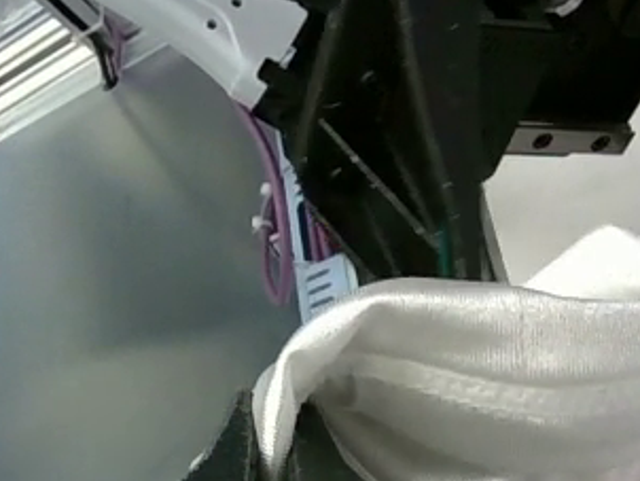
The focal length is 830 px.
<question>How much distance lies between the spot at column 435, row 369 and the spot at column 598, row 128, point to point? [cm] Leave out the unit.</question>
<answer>15.0</answer>
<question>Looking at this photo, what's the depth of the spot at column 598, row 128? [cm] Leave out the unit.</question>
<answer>24.9</answer>
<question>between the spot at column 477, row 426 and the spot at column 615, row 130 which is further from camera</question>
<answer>spot at column 615, row 130</answer>
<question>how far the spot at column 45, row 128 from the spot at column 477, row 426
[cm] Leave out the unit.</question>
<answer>79.0</answer>
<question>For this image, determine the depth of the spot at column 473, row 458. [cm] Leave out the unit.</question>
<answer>13.2</answer>
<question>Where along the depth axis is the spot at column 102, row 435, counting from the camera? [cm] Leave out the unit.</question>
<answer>61.1</answer>
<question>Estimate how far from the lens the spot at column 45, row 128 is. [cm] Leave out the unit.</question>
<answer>84.1</answer>
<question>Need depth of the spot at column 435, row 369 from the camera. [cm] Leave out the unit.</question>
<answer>12.5</answer>
